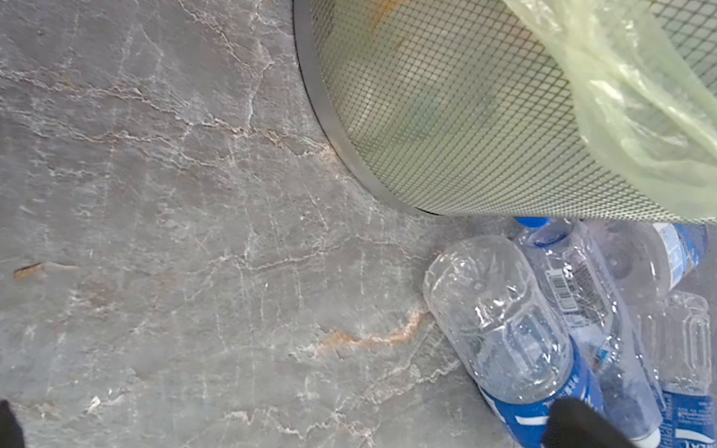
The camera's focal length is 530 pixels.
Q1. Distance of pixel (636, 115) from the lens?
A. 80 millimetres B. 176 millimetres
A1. B

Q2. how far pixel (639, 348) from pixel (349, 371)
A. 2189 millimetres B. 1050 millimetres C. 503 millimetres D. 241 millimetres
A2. D

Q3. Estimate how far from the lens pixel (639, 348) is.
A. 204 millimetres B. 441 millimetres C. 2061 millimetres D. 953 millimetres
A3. B

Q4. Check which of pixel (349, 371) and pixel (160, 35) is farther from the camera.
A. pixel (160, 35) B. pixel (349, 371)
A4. B

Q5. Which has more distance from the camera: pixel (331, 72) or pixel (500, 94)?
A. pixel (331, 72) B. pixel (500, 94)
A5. A

